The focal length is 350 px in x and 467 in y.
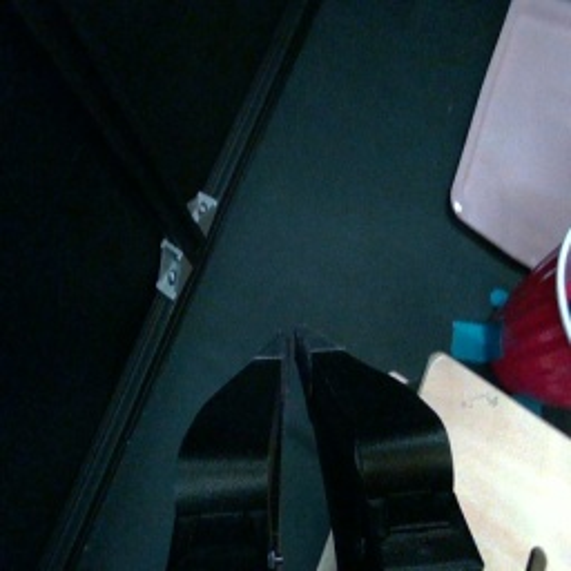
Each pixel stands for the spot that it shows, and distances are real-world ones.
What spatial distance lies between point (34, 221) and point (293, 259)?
0.635ft

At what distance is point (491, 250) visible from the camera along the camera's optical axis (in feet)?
1.016

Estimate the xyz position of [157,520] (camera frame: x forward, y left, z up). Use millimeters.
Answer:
(300, 113, -150)

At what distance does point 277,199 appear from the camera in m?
0.329

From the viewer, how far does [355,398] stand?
0.284ft

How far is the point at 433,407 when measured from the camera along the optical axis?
18.0 centimetres

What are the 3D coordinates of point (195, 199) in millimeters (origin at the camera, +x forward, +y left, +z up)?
(319, 85, 62)

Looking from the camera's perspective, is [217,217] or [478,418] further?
[217,217]

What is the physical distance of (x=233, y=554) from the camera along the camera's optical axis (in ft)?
0.214

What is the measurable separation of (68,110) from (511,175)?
351 mm

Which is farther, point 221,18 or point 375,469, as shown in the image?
point 221,18

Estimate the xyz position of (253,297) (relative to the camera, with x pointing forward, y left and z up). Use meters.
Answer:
(0.318, 0.032, -0.005)

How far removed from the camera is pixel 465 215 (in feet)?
1.029

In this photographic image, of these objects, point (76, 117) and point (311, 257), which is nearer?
point (76, 117)

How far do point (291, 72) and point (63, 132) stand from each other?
225mm

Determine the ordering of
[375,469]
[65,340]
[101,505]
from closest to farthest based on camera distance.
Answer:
[375,469]
[65,340]
[101,505]

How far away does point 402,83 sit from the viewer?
0.343m

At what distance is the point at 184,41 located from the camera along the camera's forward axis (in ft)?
0.794

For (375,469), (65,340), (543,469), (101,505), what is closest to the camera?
(375,469)

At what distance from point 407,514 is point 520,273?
0.302 m

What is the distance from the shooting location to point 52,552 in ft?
0.963

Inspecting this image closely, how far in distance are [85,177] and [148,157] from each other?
41mm

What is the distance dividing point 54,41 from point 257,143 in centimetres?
19.2
